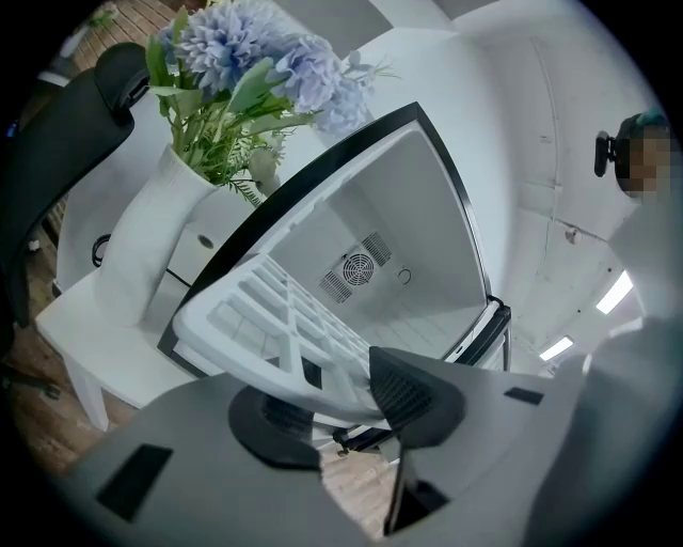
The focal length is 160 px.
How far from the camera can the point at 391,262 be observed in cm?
40.3

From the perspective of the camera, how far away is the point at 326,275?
37.0cm

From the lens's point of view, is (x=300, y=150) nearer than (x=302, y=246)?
No

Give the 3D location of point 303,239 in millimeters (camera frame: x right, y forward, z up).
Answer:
(-82, 335, 68)

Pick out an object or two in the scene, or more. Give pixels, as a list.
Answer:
- shelf [280, 325]

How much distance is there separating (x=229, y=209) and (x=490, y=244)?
4.675 feet

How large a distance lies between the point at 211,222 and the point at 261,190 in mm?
441

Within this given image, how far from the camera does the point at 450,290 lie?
13.14 inches

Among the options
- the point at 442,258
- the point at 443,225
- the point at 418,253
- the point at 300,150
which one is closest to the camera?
the point at 443,225

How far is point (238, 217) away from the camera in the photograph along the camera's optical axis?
18.75 inches

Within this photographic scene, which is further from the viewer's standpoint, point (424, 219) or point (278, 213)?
point (424, 219)

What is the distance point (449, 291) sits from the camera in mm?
338

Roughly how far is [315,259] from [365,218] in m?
0.15

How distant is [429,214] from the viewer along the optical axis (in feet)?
0.77

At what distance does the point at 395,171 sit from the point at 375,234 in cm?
16.7

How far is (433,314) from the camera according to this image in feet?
1.12

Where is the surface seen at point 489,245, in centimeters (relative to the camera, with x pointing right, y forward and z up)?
(98.2, 84.6, 17.6)

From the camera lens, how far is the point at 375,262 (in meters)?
0.39
